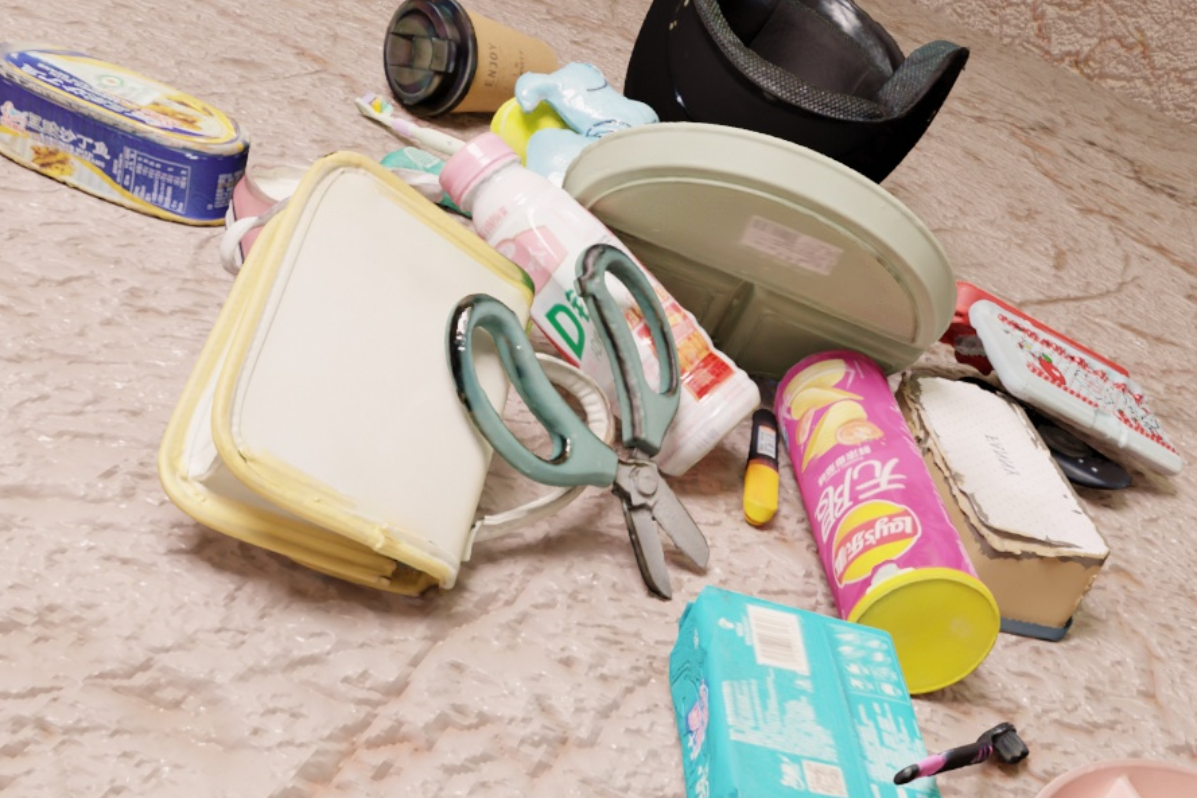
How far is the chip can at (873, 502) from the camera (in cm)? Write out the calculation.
Edge pixels: (798, 361), (955, 683)
True size across the line of sight: about 18.4 cm
Size in the image = sqrt((955 - 798)^2 + (683 - 361)^2) = 358 px
Focal length: about 1240 px
Distance = focal length * true size / size in the image = 1240 * 18.4 / 358 = 63.7 cm
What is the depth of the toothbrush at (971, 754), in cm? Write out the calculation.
Edge pixels: (895, 783), (1015, 728)
True size across the line of sight: about 5.2 cm
Size in the image = sqrt((1015 - 895)^2 + (783 - 728)^2) = 132 px
Distance = focal length * true size / size in the image = 1240 * 5.2 / 132 = 48.8 cm
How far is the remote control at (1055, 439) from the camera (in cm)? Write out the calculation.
Edge pixels: (960, 379), (1126, 488)
True size across the line of sight: about 13.5 cm
Size in the image = sqrt((1126 - 960)^2 + (488 - 379)^2) = 199 px
Distance = focal length * true size / size in the image = 1240 * 13.5 / 199 = 84.1 cm
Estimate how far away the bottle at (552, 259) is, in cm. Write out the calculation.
Edge pixels: (463, 146), (721, 441)
True size across the line of sight: about 20.3 cm
Size in the image = sqrt((721 - 463)^2 + (441 - 146)^2) = 392 px
Distance = focal length * true size / size in the image = 1240 * 20.3 / 392 = 64.2 cm
